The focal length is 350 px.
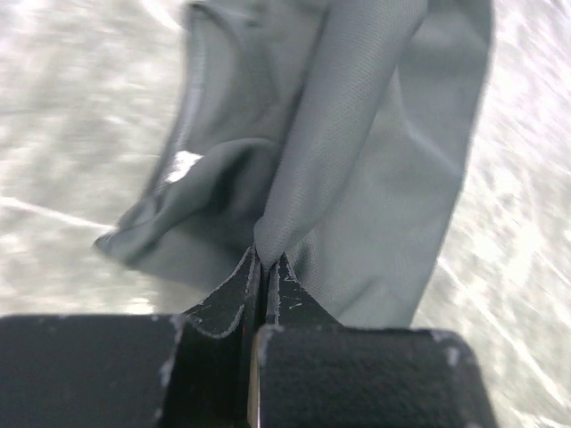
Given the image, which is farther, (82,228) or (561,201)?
(561,201)

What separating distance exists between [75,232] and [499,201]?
0.304 metres

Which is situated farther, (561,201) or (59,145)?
(561,201)

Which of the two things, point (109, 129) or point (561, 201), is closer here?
point (109, 129)

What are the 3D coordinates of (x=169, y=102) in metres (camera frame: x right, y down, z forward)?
(-0.073, -0.072, 0.219)

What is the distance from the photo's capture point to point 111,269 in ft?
0.645

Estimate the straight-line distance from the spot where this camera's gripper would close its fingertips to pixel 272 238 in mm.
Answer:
19

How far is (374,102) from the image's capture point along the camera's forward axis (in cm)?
14.1

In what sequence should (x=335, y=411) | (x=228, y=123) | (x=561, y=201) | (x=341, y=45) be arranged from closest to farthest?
(x=335, y=411) < (x=341, y=45) < (x=228, y=123) < (x=561, y=201)

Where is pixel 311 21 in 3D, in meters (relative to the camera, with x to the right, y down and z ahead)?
(0.020, -0.138, 0.245)

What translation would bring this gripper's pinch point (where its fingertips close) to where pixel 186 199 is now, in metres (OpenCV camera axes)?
(-0.050, -0.027, 0.053)

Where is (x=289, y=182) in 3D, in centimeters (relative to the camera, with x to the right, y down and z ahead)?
(0.2, -1.3, 13.6)

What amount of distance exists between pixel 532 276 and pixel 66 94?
35.8 cm

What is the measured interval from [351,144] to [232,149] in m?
0.098

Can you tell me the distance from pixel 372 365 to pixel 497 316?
287 millimetres

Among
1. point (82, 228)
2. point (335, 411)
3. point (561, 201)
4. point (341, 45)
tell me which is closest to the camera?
point (335, 411)

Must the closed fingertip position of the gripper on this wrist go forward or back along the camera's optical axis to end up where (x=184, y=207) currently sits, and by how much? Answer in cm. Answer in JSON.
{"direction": "forward", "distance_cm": 5.2}

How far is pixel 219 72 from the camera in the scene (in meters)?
0.226

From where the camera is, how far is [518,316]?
269 mm

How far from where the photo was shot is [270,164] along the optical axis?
0.715ft

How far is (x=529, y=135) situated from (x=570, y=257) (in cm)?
11.0

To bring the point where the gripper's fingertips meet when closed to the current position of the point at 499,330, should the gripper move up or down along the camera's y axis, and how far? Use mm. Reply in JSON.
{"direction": "down", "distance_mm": 69}

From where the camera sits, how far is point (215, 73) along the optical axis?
22.5 centimetres

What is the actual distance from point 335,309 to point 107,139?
0.170 m

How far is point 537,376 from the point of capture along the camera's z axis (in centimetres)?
26.6

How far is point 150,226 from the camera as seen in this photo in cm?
19.6

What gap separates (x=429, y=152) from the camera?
25.3cm
